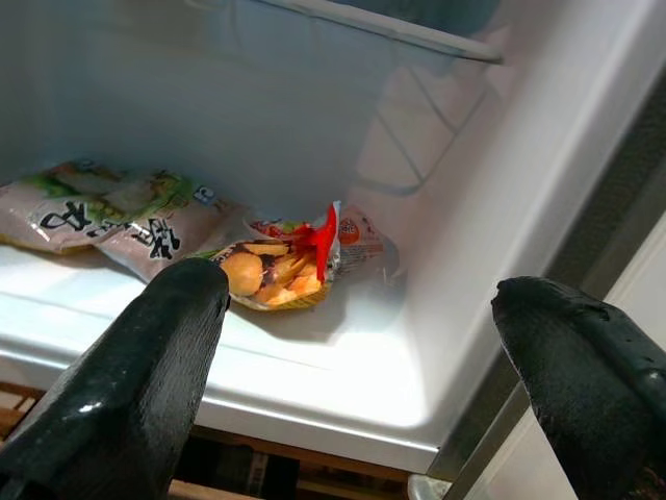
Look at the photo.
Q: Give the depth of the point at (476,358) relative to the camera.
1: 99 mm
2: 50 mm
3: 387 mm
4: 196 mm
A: 4
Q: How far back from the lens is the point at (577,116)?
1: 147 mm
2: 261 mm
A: 1
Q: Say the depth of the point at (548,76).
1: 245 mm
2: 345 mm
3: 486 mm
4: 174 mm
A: 4
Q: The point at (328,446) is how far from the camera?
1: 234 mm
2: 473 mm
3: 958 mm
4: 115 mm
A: 1
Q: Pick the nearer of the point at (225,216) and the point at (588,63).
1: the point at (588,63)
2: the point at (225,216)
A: 1
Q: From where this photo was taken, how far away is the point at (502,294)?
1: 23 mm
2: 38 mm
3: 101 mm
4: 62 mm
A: 3
